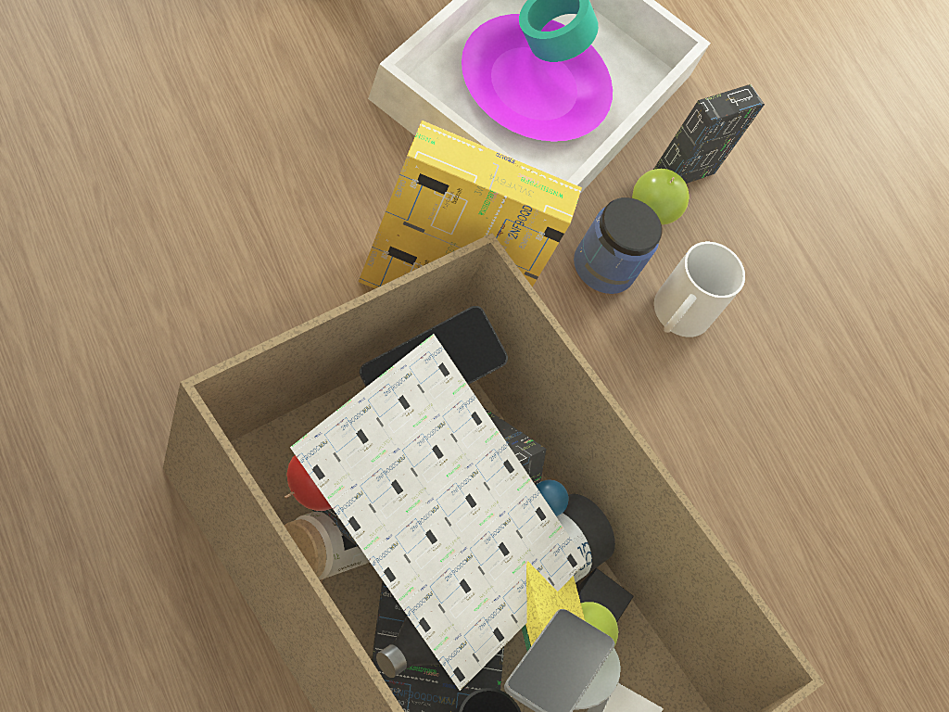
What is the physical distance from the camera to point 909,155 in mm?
2160

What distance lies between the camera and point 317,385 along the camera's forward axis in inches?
65.52

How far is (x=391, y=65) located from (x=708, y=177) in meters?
0.485

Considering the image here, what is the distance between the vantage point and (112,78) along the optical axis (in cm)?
184.0

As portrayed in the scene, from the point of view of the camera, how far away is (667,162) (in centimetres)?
197.1

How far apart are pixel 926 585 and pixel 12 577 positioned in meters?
1.103

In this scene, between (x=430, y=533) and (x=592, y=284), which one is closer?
(x=430, y=533)

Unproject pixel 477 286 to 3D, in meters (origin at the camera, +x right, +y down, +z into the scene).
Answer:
(0.004, -0.081, 1.673)

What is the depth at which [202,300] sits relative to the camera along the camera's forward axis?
5.663 feet

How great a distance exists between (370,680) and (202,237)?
0.661 m

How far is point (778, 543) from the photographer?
1784 mm

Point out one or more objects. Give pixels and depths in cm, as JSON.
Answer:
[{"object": "plate", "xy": [535, 83], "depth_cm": 201.8}, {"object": "jar", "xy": [618, 245], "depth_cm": 179.8}]

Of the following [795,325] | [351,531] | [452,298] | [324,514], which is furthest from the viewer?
[795,325]

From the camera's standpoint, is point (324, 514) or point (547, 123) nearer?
point (324, 514)

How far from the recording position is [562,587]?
1.519 meters

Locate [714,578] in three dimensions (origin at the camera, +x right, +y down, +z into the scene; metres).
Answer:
(0.257, 0.237, 1.528)

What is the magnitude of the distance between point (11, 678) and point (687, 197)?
104.2 cm

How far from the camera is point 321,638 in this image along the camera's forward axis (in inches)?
55.56
